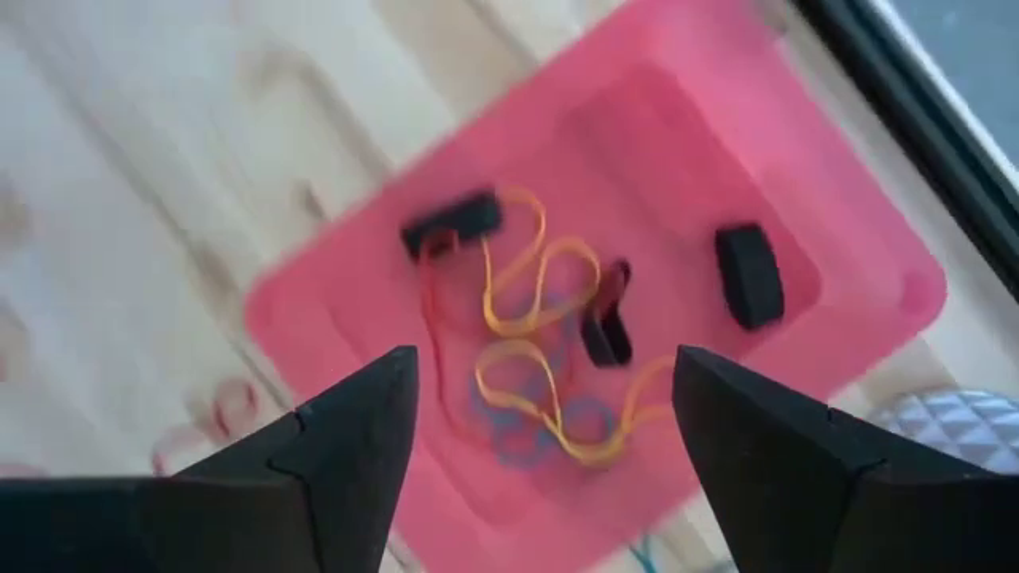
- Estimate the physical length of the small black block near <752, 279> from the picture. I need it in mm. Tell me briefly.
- Roughly 55 mm.
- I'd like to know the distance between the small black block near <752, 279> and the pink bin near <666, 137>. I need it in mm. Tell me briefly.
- Best guess: 90 mm.
